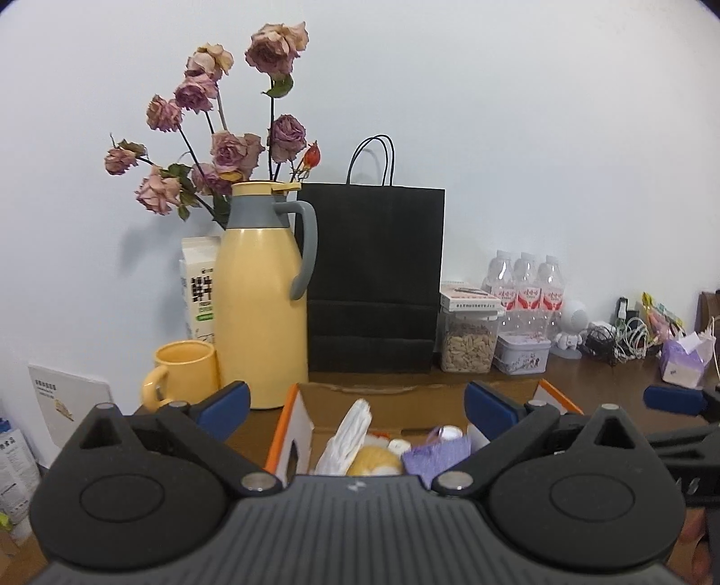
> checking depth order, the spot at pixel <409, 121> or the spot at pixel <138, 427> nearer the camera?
the spot at pixel <138, 427>
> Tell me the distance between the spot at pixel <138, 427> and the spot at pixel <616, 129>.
102.1 cm
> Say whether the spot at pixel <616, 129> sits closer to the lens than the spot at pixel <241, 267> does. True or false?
false
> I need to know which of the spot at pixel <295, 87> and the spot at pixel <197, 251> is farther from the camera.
the spot at pixel <295, 87>
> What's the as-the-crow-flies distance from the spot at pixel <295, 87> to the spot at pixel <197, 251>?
38.9 cm
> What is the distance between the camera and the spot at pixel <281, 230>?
43.3 cm
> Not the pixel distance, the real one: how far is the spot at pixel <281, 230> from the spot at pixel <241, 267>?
7.3 cm
